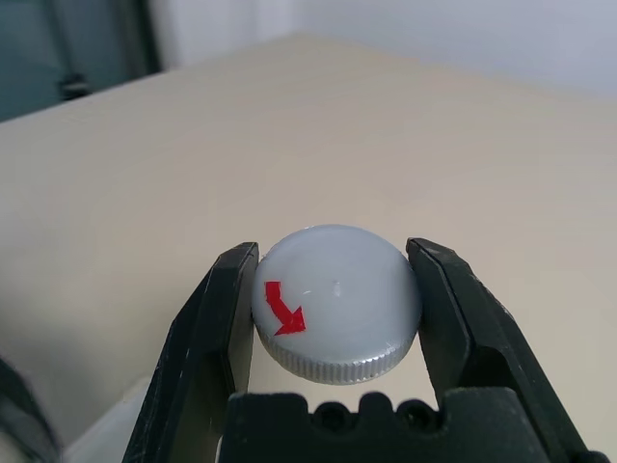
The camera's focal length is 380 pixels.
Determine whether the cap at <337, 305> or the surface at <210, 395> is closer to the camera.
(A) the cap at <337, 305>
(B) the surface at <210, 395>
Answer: B
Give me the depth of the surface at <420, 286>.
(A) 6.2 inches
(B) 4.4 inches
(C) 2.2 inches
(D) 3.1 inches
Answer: B
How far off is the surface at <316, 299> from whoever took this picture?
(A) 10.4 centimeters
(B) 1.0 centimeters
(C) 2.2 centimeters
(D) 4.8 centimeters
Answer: A
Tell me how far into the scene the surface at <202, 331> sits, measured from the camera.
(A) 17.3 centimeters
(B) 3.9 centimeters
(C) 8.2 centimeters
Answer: C
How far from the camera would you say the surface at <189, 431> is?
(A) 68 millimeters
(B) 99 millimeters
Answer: A
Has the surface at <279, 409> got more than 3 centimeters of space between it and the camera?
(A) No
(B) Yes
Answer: B
